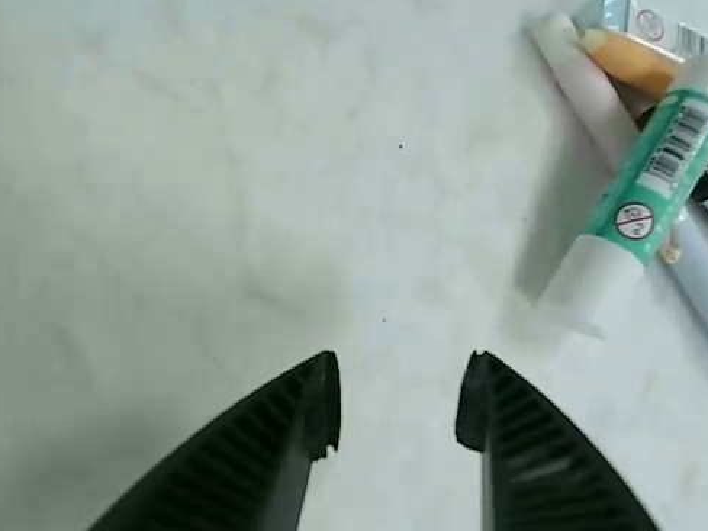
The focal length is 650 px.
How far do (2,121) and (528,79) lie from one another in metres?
0.142

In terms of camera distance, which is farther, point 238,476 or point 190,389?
point 190,389

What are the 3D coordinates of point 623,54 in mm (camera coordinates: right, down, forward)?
(78, -61, 189)

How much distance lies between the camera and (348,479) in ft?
0.500

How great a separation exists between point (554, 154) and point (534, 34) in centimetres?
3.8

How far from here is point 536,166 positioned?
19.3 centimetres

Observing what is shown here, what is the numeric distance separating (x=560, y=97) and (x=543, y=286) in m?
0.062

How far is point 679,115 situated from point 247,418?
0.141 metres

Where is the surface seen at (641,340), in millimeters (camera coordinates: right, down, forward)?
(86, 22, 190)

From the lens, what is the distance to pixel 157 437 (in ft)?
0.468

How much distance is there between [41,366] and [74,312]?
0.013 m

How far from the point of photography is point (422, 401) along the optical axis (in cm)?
16.3

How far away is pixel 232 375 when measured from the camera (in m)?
0.151

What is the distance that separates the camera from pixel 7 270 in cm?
14.2

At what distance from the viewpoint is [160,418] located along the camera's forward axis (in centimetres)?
14.4

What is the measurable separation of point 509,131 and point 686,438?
0.105m

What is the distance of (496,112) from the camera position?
0.193 meters

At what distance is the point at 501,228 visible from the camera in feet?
0.602

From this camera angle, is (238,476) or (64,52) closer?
(238,476)

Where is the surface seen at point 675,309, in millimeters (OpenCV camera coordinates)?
(99, 14, 197)
